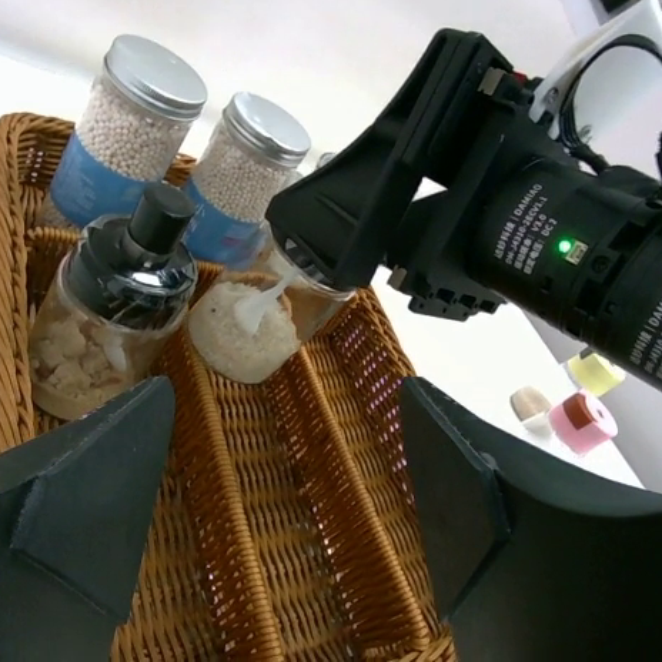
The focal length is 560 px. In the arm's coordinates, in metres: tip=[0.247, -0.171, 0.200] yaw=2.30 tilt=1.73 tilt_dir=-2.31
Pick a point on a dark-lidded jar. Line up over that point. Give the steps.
Dark-lidded jar: at (120, 313)
Spot straight below the gripper: (71, 627)
Offset right in the picture ≈ -0.039 m (as if seen from straight overhead; perspective puts the point's pixel right of the landing spot)
Offset up in the picture ≈ 0.094 m
Picture right, in the arm's axes = (cos(yaw), sin(yaw)) = (cos(2.30), sin(2.30)) = (-0.666, 0.746)
Picture up, in the arm's axes = (-sin(yaw), cos(yaw)) = (-0.746, -0.666)
Move = offset right · picture right + offset up · picture up = -0.039 · (-0.666, 0.746) + 0.094 · (-0.746, -0.666) = (-0.044, -0.092) m
New position = tip + move = (0.247, -0.171) + (-0.044, -0.092) = (0.203, -0.263) m
Length of the move = √((-0.044)² + (-0.092)²) = 0.102 m
Already lined up (within 0.02 m)? 0.102 ≥ 0.02, so no
